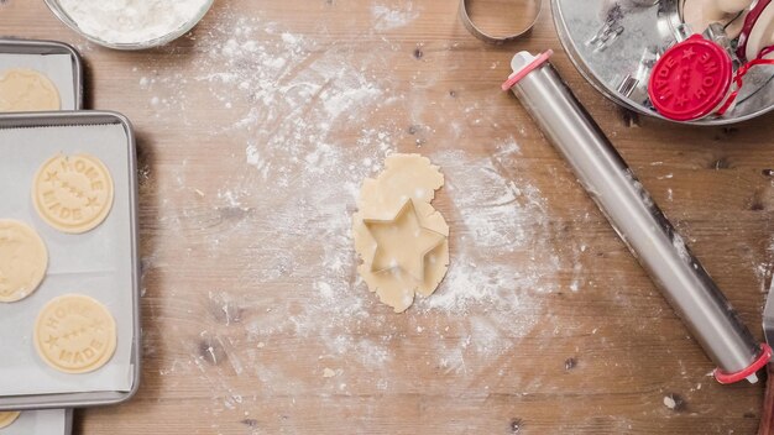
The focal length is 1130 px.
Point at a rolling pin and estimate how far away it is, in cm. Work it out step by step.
Pixel: (636, 219)
Edge pixels: (517, 53), (757, 380)
Apparent span = sqrt((757 - 517)^2 + (380 - 53)^2) = 406 px
Actual span: about 39.2 cm
Distance from the camera = focal length * actual span / apparent span = 1130 * 39.2 / 406 = 109.1 cm
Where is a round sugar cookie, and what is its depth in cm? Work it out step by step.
Pixel: (74, 334)
Edge pixels: (35, 323), (115, 345)
Apparent span = sqrt((115 - 35)^2 + (345 - 323)^2) = 83 px
Actual span: about 7.9 cm
Distance from the camera = focal length * actual span / apparent span = 1130 * 7.9 / 83 = 107.6 cm
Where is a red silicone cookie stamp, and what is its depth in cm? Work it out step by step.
Pixel: (690, 79)
Edge pixels: (659, 113), (721, 47)
Apparent span = sqrt((721 - 659)^2 + (113 - 47)^2) = 91 px
Actual span: about 8.4 cm
Distance from the camera = focal length * actual span / apparent span = 1130 * 8.4 / 91 = 104.3 cm
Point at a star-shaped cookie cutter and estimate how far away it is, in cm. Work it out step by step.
Pixel: (418, 232)
Edge pixels: (371, 258), (440, 232)
Apparent span = sqrt((440 - 371)^2 + (258 - 232)^2) = 74 px
Actual span: about 7.2 cm
Distance from the camera = focal length * actual span / apparent span = 1130 * 7.2 / 74 = 109.9 cm
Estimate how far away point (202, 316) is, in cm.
109.8
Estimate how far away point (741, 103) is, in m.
1.089
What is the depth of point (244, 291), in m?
1.101
